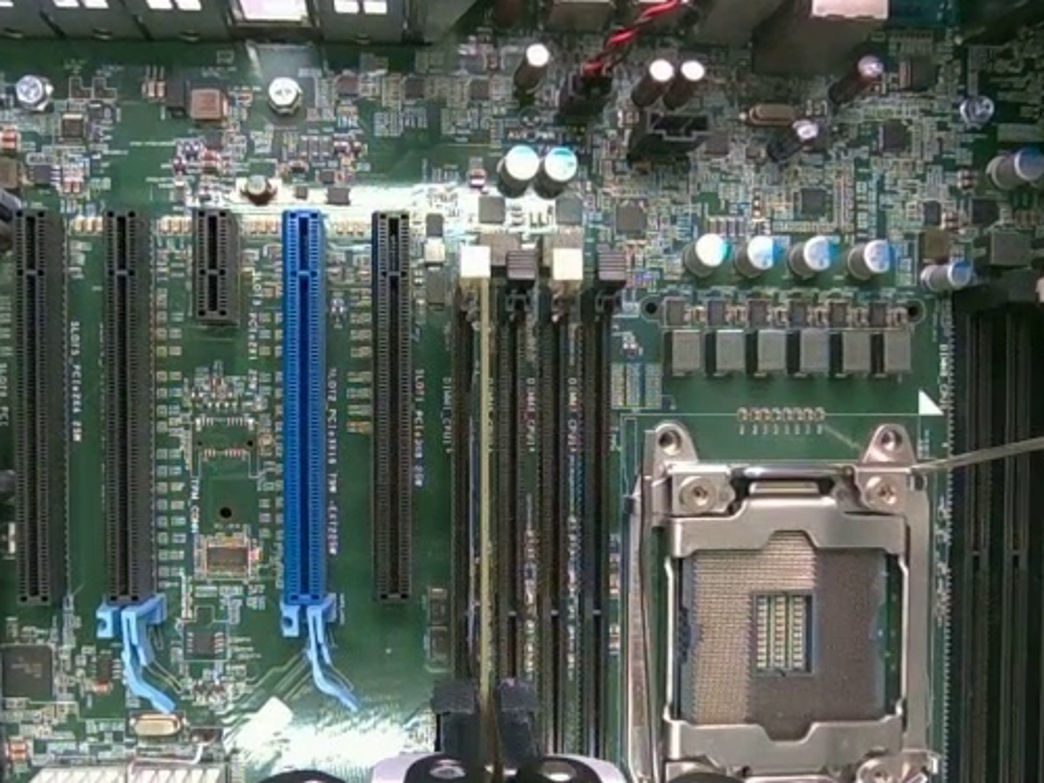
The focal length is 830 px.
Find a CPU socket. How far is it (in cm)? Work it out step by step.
Location: (779, 577)
Opposite edges: (627, 624), (929, 630)
Span in the image = sqrt((929 - 627)^2 + (630 - 624)^2) = 302 px
Actual span ≈ 7.7 cm
Distance = focal length * actual span / span in the image = 830 * 7.7 / 302 = 21.2 cm
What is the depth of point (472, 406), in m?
0.197
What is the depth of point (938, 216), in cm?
20.3
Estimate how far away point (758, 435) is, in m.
0.202
